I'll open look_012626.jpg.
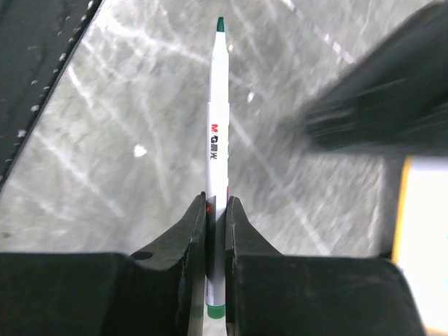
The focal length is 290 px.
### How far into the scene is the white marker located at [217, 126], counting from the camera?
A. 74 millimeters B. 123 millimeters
B

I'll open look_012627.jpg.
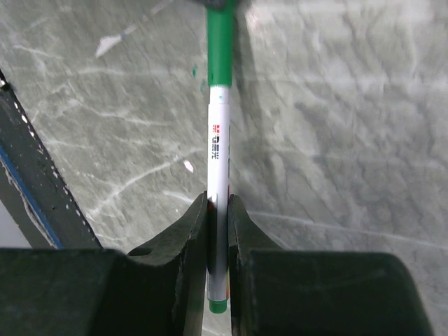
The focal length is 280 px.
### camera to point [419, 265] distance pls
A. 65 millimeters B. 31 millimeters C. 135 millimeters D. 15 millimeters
C

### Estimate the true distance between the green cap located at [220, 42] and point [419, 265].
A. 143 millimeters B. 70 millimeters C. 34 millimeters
A

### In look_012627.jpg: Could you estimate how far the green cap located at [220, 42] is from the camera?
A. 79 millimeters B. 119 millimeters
B

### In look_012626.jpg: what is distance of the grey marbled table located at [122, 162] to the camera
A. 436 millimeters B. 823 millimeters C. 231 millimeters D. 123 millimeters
C

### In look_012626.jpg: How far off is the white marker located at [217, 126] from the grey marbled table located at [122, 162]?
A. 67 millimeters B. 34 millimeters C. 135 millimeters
C

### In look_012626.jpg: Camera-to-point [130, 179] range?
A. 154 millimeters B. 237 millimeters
B

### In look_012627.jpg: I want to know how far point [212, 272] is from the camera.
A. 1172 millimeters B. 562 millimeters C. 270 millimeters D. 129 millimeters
D

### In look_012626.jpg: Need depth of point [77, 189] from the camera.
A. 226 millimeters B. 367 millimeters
A

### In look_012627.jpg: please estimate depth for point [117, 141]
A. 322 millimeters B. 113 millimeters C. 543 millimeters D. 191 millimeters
D

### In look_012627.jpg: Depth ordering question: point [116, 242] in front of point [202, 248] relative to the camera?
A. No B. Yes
A

